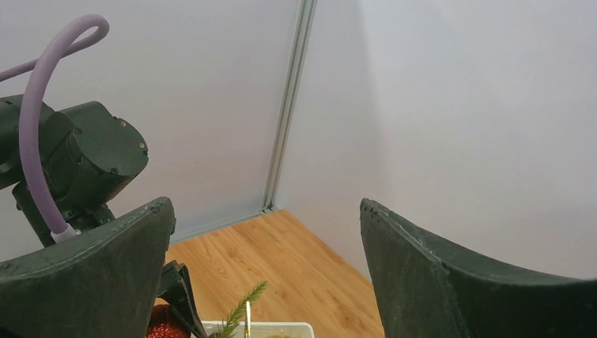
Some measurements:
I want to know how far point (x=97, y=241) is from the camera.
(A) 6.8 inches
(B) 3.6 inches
B
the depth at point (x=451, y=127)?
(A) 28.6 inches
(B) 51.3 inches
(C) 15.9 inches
A
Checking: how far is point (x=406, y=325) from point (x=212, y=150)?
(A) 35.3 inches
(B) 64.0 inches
A
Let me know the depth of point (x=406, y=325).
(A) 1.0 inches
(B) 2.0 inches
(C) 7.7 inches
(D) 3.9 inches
D
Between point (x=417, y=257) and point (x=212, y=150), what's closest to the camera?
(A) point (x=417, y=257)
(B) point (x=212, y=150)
A
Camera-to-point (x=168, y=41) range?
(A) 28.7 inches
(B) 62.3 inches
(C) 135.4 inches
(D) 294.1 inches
A
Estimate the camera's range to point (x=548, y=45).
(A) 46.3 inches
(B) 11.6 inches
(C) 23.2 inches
C
